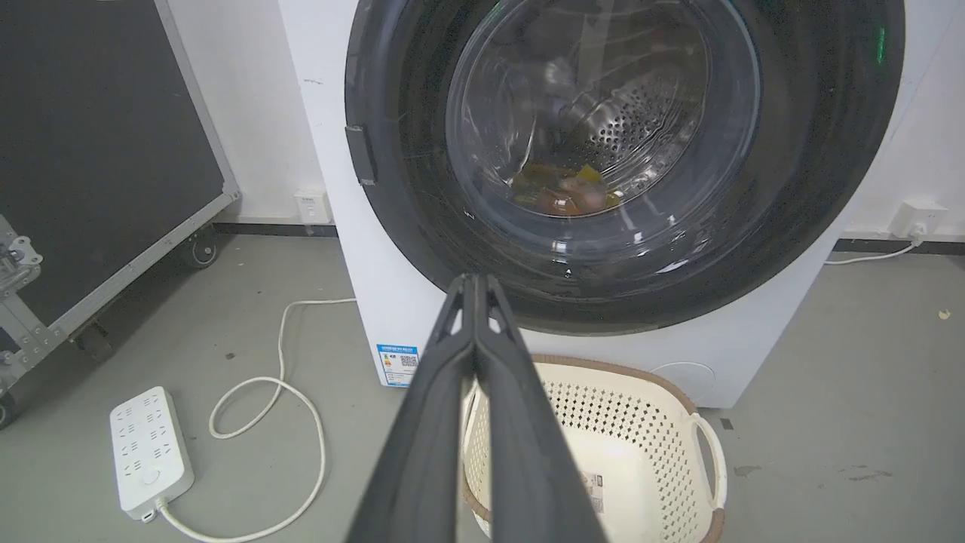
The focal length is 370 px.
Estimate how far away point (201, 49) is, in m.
0.895
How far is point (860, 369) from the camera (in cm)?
68.9
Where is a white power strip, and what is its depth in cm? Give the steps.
Location: (152, 464)
Edges: (114, 465), (184, 444)
Span in the image = sqrt((184 - 114)^2 + (465 - 444)^2) = 73 px
Physical span: about 11.3 cm
Distance = focal length * physical span / span in the image = 370 * 11.3 / 73 = 57.3 cm
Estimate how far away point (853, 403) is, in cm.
63.2
